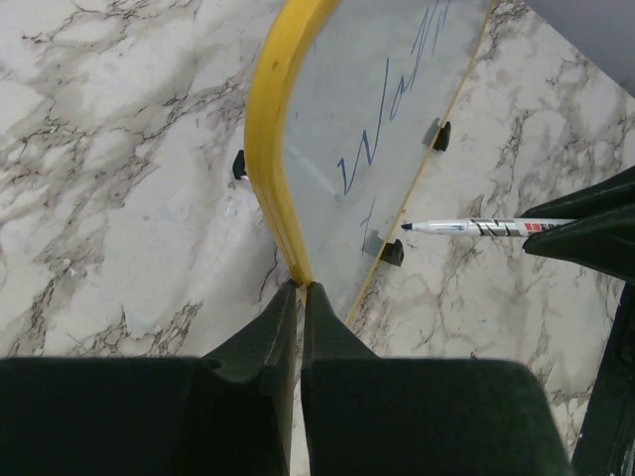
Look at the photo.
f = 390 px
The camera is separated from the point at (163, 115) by 33.7 cm.
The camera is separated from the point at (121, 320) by 29.1 cm.
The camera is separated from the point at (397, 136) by 37.6 cm.
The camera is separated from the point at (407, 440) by 2.9 cm.
